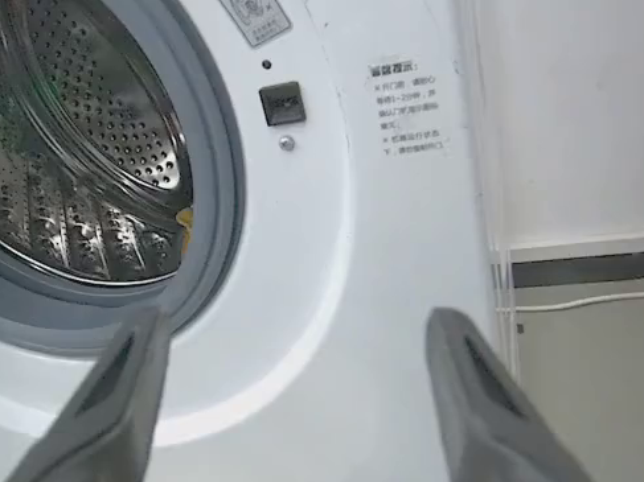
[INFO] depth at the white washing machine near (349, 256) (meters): 0.37
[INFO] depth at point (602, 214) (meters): 0.89
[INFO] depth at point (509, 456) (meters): 0.08
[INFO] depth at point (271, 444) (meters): 0.46
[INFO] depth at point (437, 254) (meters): 0.36
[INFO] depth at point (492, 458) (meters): 0.08
